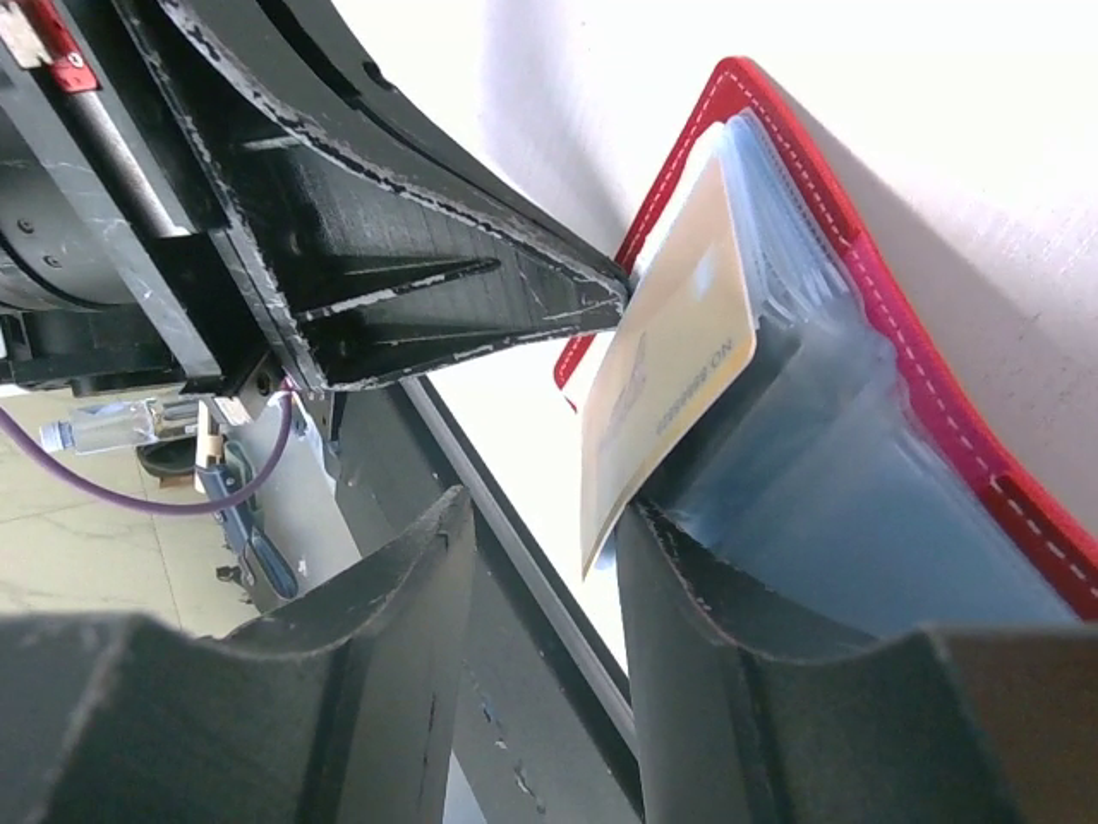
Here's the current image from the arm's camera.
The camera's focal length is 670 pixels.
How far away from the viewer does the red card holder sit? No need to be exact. 99 mm.
